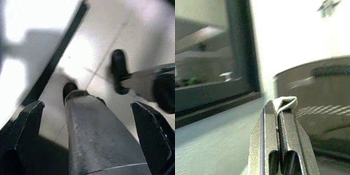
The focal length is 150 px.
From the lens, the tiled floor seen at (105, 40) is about 65.6 centimeters away.
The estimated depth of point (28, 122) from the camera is 8.1 centimeters.
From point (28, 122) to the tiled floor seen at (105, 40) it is 62.7 centimeters.
